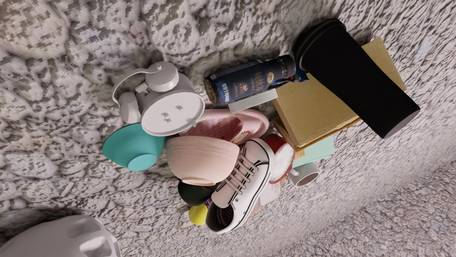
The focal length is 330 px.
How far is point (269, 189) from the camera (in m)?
0.817
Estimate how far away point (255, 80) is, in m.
0.539
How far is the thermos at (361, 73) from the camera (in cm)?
56.1
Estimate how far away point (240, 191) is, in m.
0.670
